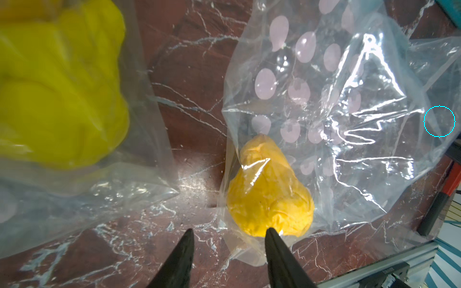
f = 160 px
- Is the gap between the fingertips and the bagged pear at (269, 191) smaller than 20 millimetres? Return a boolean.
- False
